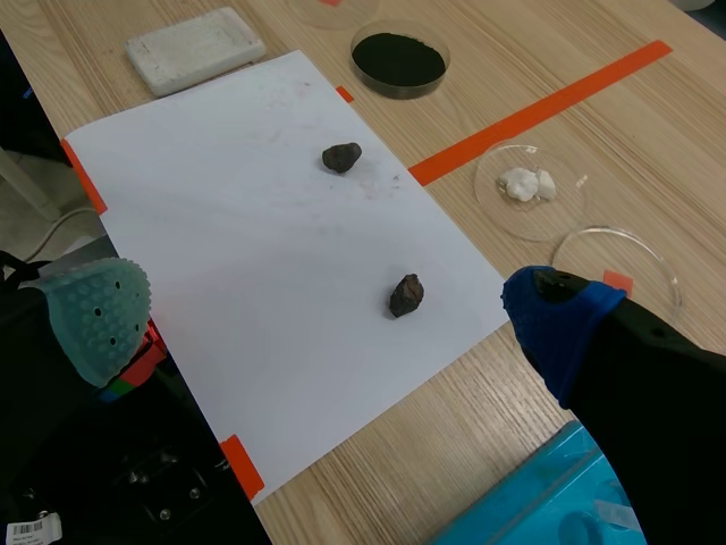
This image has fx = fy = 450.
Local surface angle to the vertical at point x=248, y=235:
89°
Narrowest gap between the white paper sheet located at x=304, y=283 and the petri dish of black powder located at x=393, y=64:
2.5 cm
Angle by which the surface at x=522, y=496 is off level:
4°
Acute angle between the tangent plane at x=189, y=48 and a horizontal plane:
2°
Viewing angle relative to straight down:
26°
